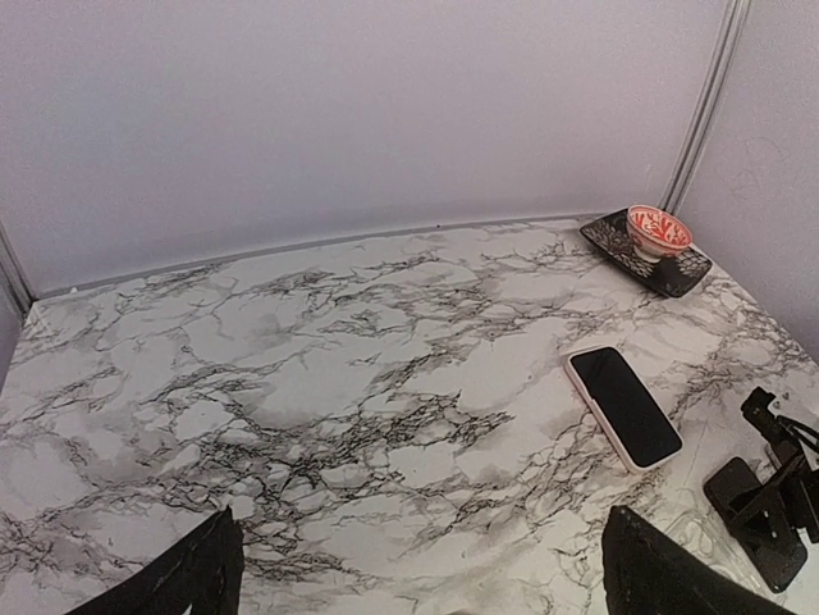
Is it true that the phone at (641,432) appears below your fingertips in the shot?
No.
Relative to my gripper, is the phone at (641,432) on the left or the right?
Right.
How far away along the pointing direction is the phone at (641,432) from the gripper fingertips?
0.232 m.
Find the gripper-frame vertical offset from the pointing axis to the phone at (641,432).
0.173 m down.
